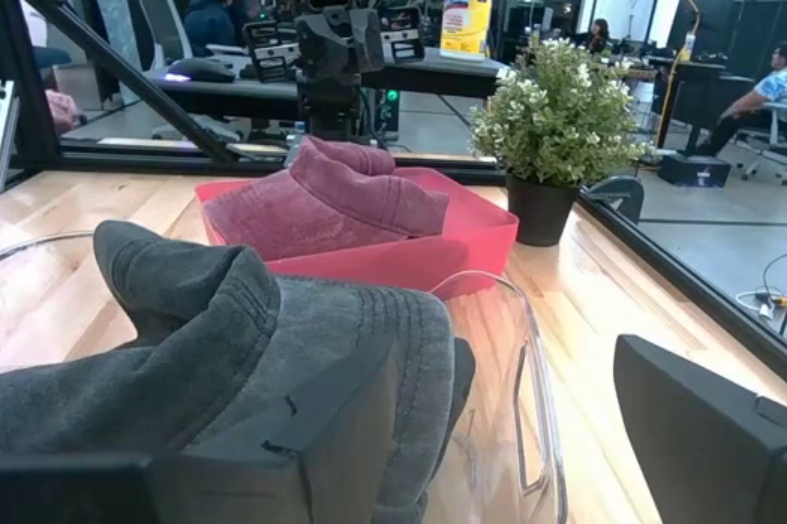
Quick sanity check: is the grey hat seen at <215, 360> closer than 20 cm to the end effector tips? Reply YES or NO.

YES.

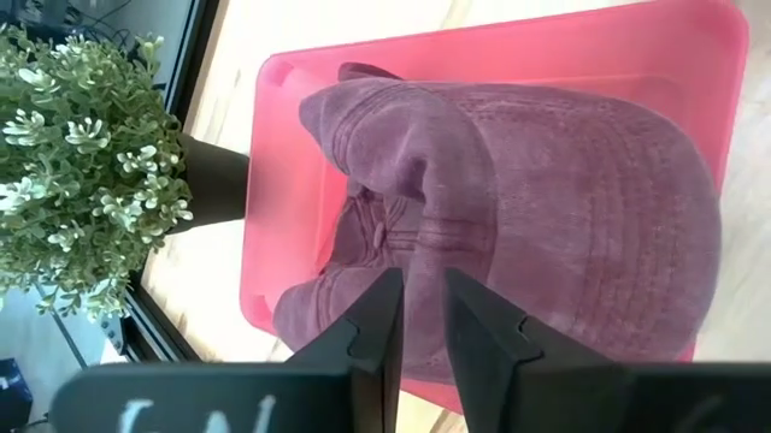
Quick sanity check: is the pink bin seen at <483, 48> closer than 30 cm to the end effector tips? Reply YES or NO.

YES.

